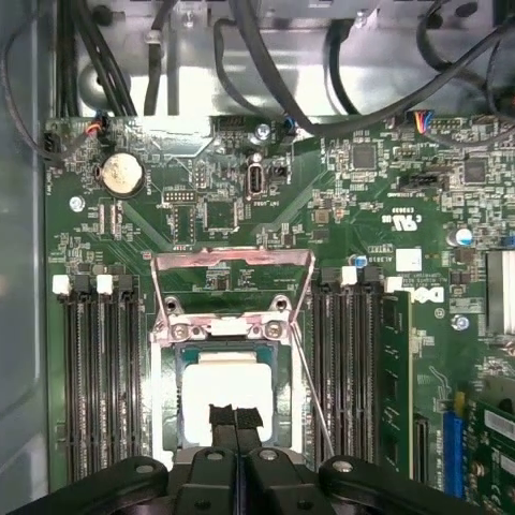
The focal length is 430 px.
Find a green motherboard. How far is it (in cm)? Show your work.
Location: (229, 220)
Endpoints: (47, 300), (508, 313)
Apparent size = sqrt((508 - 47)^2 + (313 - 300)^2) = 461 px
True size: about 23.1 cm
Distance = focal length * true size / apparent size = 430 * 23.1 / 461 = 21.5 cm
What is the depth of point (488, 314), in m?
0.22
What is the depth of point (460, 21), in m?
0.23
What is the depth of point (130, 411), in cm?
21.5
